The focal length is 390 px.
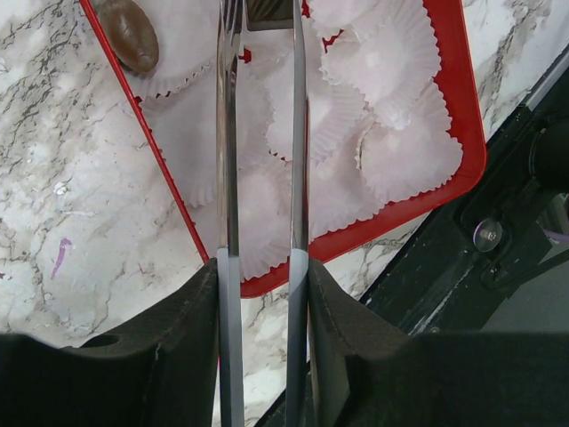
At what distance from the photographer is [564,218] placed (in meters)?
0.35

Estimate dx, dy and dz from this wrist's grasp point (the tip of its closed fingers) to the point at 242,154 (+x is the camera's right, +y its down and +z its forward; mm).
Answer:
(-18, -57, 89)

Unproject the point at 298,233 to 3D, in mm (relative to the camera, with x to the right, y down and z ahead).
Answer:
(5, 7, 142)

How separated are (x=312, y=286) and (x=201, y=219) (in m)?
0.13

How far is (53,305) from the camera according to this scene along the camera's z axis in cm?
23.3

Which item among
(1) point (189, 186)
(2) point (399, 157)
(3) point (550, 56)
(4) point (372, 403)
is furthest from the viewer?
(3) point (550, 56)

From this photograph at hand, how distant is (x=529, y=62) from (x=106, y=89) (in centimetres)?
31.4

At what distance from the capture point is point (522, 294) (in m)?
0.36

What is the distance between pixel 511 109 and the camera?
31.1 centimetres

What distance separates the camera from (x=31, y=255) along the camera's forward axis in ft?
0.73

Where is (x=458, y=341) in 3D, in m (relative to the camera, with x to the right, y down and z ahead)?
(0.016, 0.011, 0.034)

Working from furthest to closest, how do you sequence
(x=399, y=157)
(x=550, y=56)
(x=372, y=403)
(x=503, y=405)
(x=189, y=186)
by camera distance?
(x=550, y=56), (x=399, y=157), (x=189, y=186), (x=372, y=403), (x=503, y=405)

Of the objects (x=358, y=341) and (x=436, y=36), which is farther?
(x=436, y=36)

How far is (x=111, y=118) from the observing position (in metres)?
0.22

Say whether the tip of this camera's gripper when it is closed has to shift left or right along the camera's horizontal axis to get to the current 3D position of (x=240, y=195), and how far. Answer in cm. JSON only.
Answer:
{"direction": "left", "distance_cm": 2.1}

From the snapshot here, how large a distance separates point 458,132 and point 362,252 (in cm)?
10.8

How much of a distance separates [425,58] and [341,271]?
0.520 feet

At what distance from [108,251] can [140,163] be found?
0.191 ft

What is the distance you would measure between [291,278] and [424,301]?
0.774 feet

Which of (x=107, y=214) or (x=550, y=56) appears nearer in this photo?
(x=107, y=214)

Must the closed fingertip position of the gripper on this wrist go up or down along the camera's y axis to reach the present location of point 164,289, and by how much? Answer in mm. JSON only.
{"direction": "down", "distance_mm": 30}

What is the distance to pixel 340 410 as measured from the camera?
2.43 inches

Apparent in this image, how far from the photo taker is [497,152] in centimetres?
31.4

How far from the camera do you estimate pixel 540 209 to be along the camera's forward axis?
0.34 meters

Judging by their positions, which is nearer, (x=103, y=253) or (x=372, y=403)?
(x=372, y=403)

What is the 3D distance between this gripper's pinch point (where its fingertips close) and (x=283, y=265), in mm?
86

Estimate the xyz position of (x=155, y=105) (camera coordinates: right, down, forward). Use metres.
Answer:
(-0.073, -0.061, 0.216)
